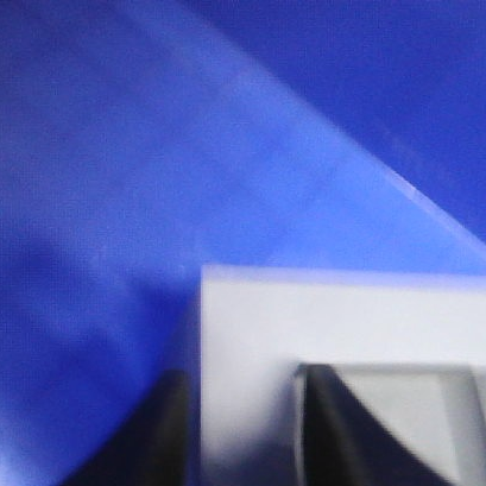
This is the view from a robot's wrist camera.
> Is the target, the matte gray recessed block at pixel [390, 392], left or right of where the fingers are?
Right.
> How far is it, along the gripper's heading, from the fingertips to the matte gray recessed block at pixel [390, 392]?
Roughly 3.2cm.
